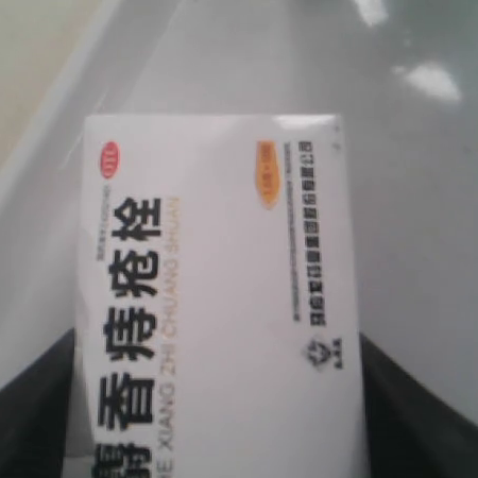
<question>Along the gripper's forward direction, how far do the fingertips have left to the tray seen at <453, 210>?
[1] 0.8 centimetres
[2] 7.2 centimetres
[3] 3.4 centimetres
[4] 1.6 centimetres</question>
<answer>[3] 3.4 centimetres</answer>
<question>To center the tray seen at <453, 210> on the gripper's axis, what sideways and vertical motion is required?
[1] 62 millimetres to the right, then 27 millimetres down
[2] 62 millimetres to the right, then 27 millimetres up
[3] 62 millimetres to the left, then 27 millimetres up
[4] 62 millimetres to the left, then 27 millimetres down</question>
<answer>[2] 62 millimetres to the right, then 27 millimetres up</answer>
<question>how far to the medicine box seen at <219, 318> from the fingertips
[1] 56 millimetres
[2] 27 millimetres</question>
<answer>[2] 27 millimetres</answer>
